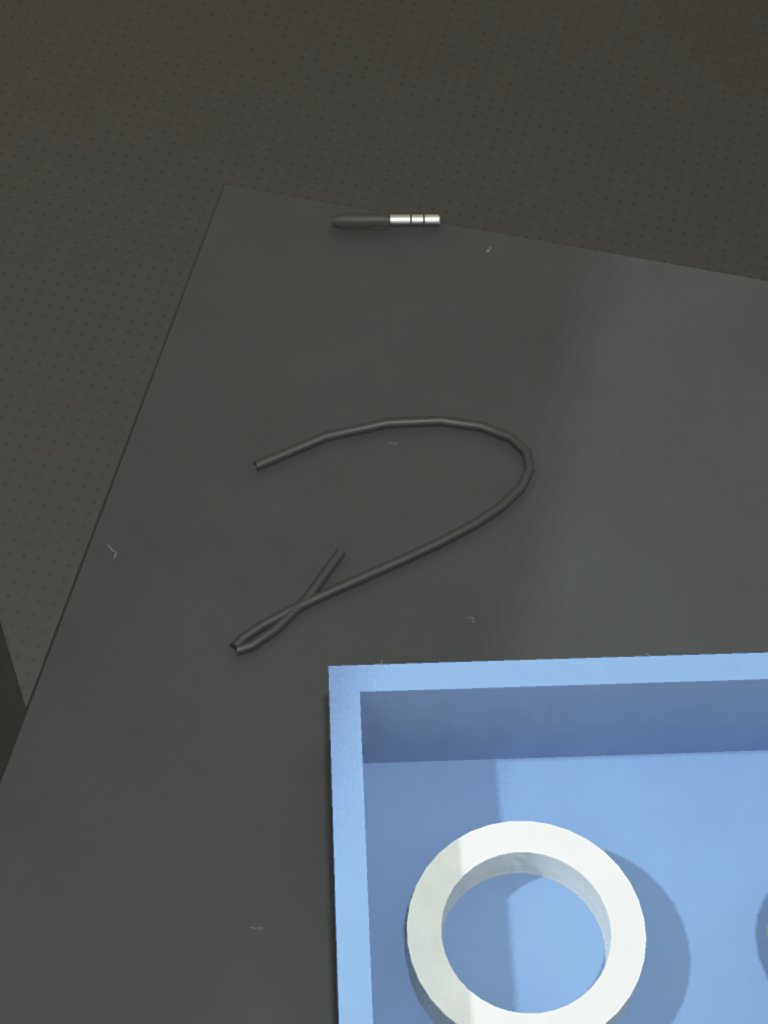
At what distance from the camera does the spot at pixel column 15, row 391 appear? Round it.
Answer: About 206 cm.
Depth reading at the spot at pixel column 530, row 789? Round it.
Answer: About 92 cm.
The spot at pixel column 506, row 994 closer than the spot at pixel column 3, row 390? (Y/N)
Answer: Y.
What depth does the camera see the spot at pixel column 737, row 805 at? Round it.
Answer: About 92 cm.
Can you tell if the spot at pixel column 443, row 880 is more than 40 cm away from the camera? (Y/N)
Answer: Y.
Is the spot at pixel column 259, row 410 nearer than 51 cm to the camera or not? (Y/N)
Answer: N.
